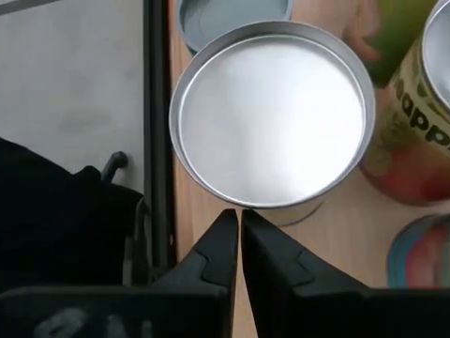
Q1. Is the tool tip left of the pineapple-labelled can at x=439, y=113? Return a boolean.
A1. true

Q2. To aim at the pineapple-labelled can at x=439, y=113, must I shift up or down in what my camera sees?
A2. up

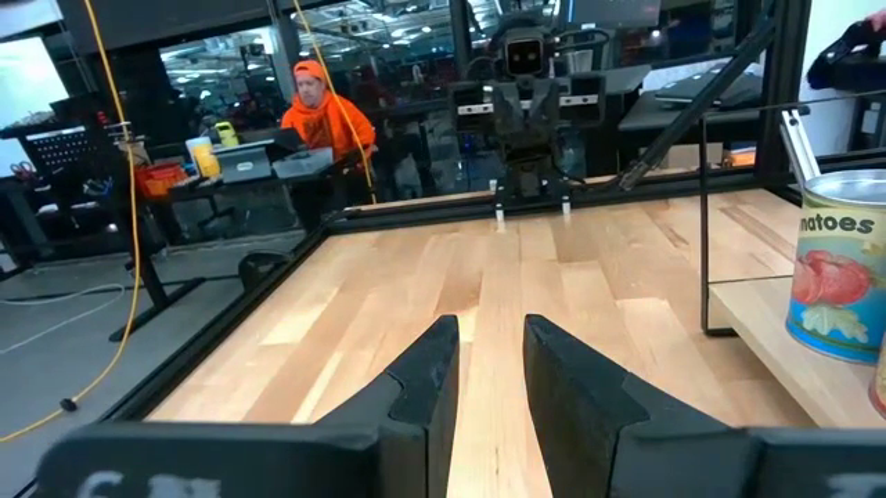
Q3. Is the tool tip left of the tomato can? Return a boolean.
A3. true

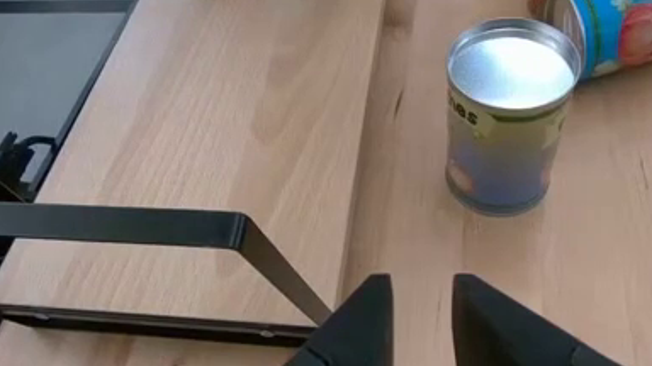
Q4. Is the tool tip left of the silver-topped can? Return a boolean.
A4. true

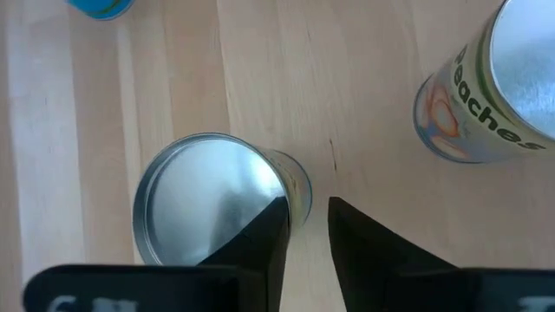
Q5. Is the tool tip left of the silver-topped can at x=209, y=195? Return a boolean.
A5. false

